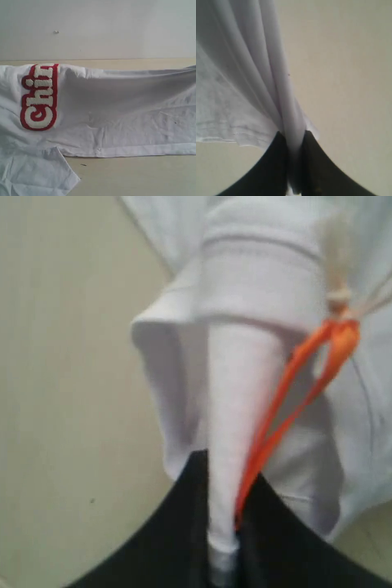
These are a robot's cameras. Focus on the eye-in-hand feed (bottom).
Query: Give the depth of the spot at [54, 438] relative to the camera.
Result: Roughly 39.2 cm from the viewpoint.
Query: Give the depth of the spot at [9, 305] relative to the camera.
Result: Roughly 38.0 cm from the viewpoint.
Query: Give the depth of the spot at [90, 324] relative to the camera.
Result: Roughly 34.7 cm from the viewpoint.
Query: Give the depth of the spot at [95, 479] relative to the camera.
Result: Roughly 38.2 cm from the viewpoint.
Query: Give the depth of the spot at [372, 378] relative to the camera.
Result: Roughly 24.1 cm from the viewpoint.
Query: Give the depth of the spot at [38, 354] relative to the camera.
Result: Roughly 37.9 cm from the viewpoint.
